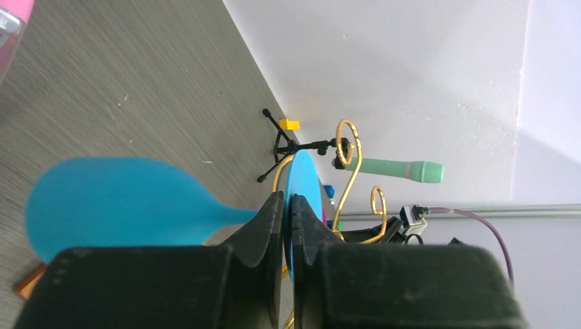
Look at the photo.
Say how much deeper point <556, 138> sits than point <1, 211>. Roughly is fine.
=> It's 17 inches deeper.
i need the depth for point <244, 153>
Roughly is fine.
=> About 27 inches from the camera.
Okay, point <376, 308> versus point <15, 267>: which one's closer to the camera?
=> Looks like point <376, 308>.
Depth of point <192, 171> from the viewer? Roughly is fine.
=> Maybe 21 inches.
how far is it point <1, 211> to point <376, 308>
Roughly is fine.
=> Best guess: 16 inches.
